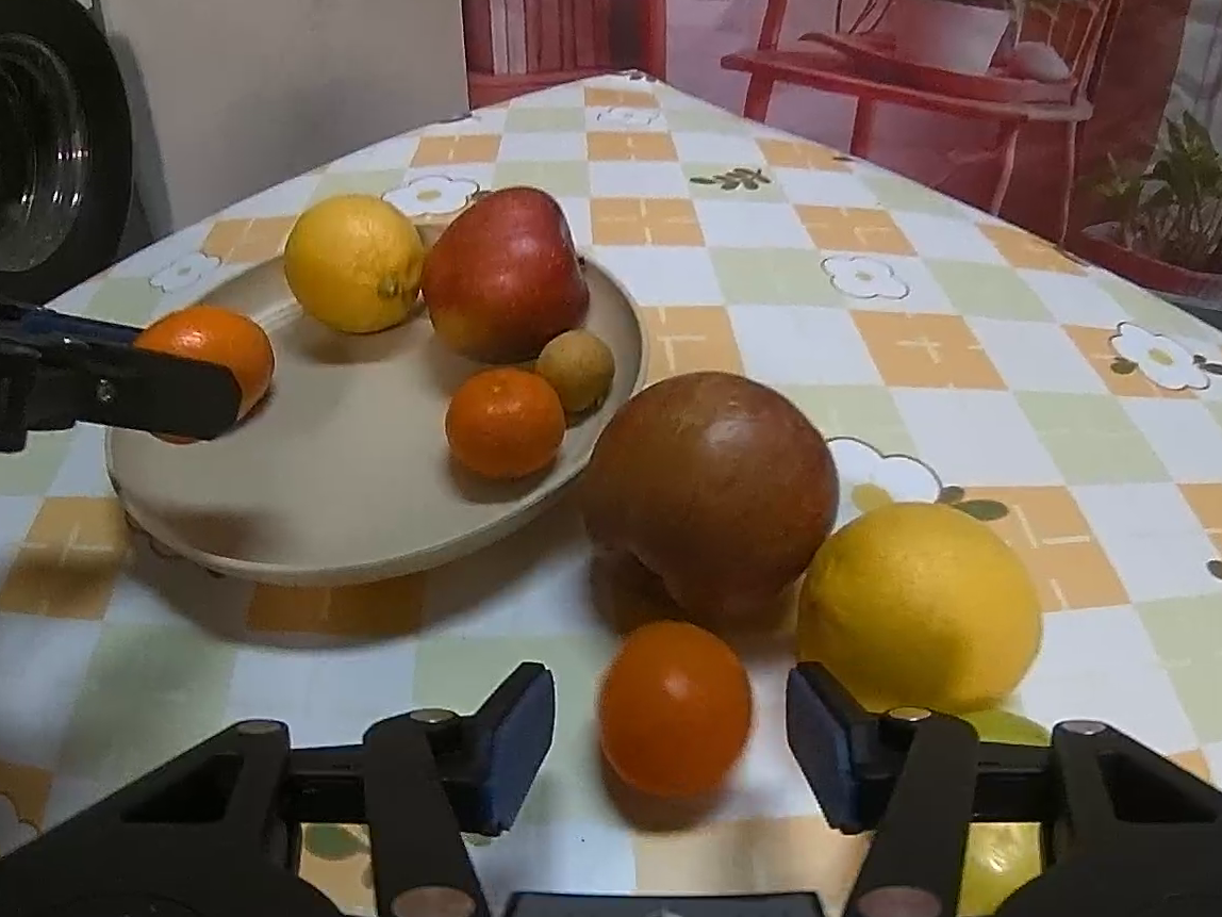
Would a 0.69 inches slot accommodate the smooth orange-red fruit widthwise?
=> no
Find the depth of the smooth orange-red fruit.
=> 5.4 inches
